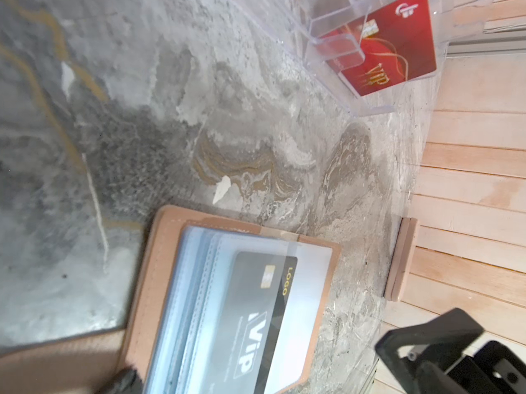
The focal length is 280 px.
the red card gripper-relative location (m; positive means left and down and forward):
-0.071, -0.100, +0.122
